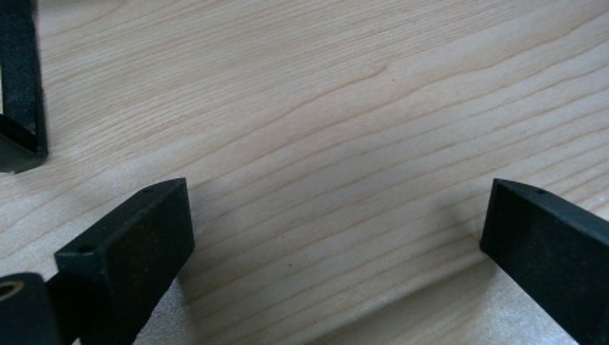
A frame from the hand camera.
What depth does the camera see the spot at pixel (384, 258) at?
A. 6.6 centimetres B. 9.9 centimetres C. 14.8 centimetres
B
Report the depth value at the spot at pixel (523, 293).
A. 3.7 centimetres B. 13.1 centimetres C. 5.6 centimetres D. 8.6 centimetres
D
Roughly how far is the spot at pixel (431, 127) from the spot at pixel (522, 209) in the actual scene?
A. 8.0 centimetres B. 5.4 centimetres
B
